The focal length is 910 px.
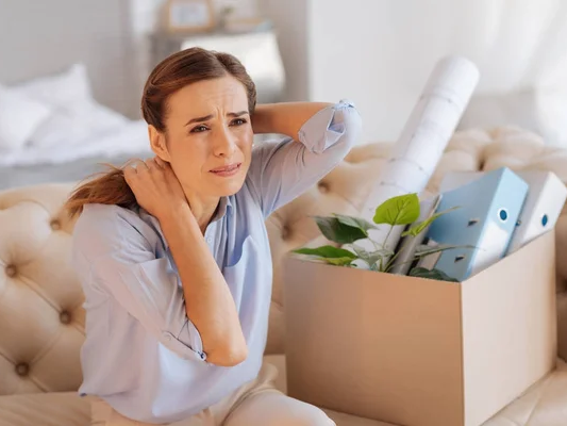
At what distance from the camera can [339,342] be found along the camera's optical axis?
1638 millimetres

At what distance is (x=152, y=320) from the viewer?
1335mm

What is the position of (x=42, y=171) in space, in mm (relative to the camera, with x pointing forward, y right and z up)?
(3643, -962, 163)

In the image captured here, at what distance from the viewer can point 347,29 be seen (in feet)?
15.7

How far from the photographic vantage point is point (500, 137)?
2.19m

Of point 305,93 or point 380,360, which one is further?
point 305,93

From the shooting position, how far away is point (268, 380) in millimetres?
1687

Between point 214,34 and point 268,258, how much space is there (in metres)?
3.73

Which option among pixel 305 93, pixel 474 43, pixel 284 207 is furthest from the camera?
pixel 305 93

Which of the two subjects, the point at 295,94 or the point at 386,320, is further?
the point at 295,94

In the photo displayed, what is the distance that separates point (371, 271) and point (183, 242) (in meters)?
0.35

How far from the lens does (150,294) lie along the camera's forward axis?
133cm

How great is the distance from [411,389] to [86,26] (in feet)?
12.9

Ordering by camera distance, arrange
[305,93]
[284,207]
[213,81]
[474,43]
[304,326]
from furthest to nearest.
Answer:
[305,93], [474,43], [284,207], [304,326], [213,81]

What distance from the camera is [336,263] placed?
1.61 metres

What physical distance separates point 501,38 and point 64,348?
2705mm

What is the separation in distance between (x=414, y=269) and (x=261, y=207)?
0.29 metres

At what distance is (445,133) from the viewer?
189 cm

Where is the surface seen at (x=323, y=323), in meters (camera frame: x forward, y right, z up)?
(1.65, 0.07, -0.20)

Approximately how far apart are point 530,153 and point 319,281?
726 millimetres

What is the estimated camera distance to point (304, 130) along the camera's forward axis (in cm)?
152

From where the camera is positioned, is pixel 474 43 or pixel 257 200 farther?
pixel 474 43

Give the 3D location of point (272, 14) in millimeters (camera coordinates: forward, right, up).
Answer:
(5388, -63, 1173)
